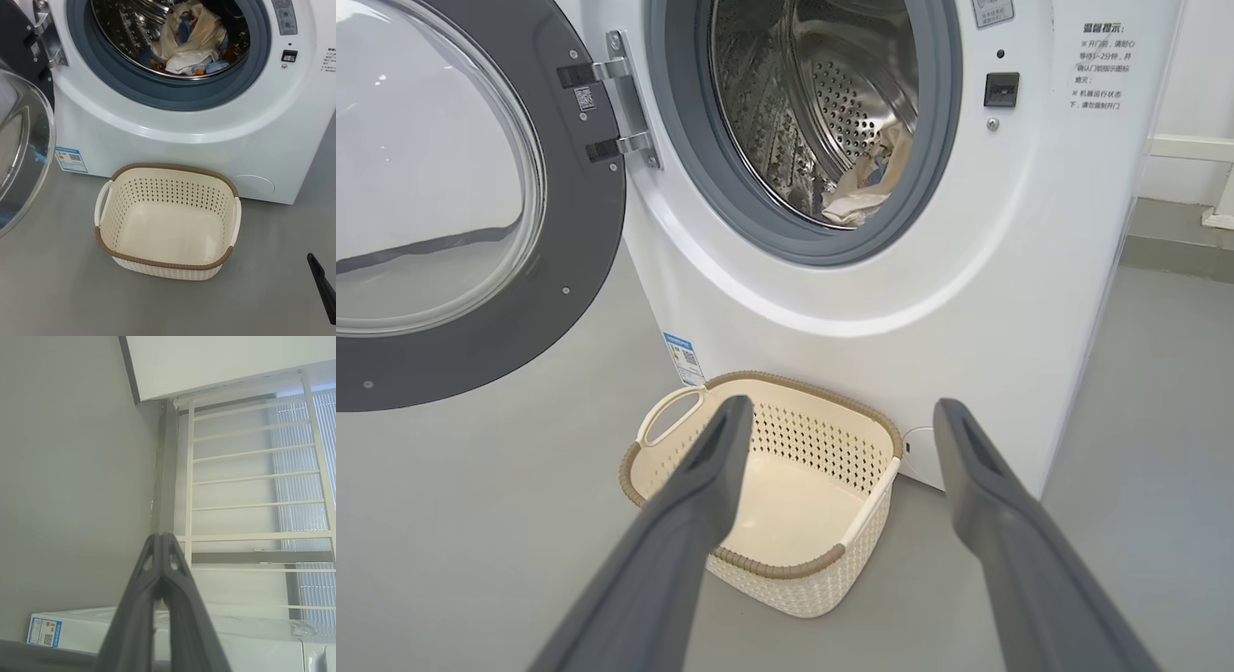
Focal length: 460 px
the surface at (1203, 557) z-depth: 43 centimetres
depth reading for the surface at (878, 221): 41 centimetres
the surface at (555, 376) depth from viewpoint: 90 centimetres
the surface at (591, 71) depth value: 46 centimetres
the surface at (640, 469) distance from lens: 53 centimetres
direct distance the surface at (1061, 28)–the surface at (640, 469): 54 centimetres
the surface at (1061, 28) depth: 24 centimetres
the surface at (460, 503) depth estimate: 68 centimetres
